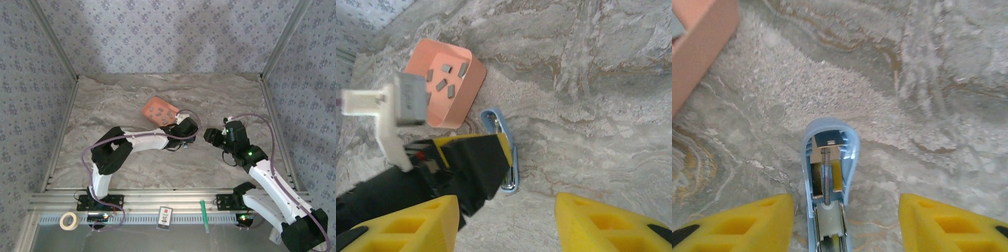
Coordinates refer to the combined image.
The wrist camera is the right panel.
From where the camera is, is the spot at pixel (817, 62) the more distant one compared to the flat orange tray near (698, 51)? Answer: yes
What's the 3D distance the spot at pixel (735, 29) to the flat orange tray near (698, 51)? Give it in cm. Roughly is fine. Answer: roughly 4 cm
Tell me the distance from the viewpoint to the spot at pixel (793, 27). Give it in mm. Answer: roughly 157 mm
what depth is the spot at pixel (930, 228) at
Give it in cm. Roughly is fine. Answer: roughly 6 cm
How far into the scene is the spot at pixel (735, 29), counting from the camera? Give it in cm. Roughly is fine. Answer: roughly 14 cm
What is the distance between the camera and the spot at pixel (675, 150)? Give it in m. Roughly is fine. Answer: roughly 0.12 m
